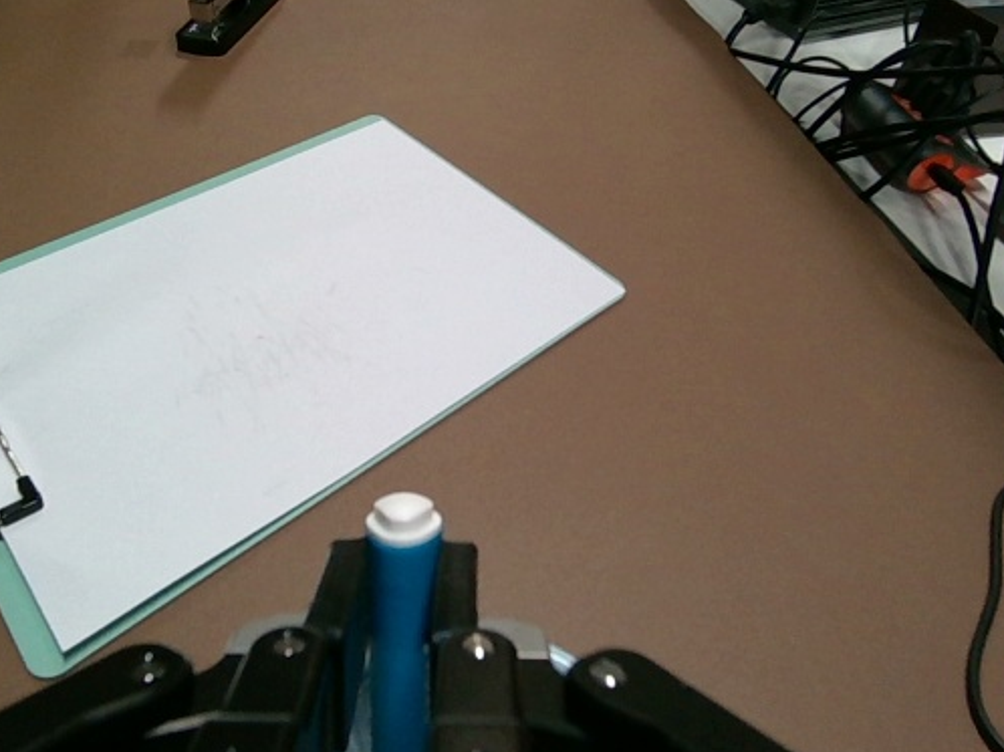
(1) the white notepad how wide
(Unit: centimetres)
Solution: Just about 28cm.
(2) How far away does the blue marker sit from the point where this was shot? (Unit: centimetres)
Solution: 14cm.
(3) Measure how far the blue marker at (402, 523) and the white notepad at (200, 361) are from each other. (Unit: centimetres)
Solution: About 25cm.
